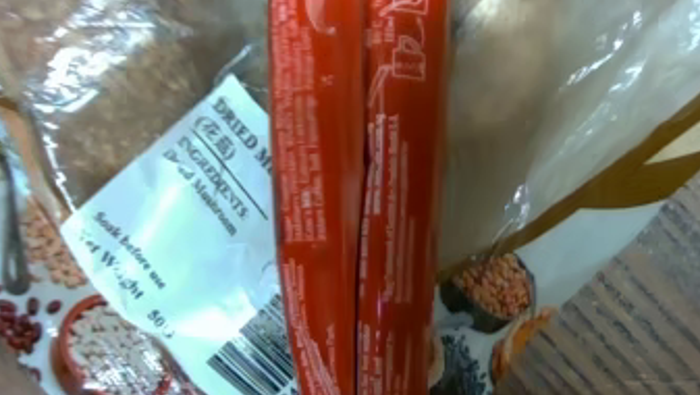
| distance camera to point (275, 102) (centimetres) | 8.8 |
| point (252, 200) depth from viewpoint (centimetres) | 9.8 |
| point (530, 82) depth from viewpoint (centimetres) | 9.8 |
| point (696, 7) distance from viewpoint (centimetres) | 9.9 |
| range point (275, 102) to point (347, 129) (centimetres) | 1.1 |
| point (223, 275) depth from viewpoint (centimetres) | 9.9 |
| straight-line distance point (252, 200) to point (530, 82) (centimetres) | 4.4 |
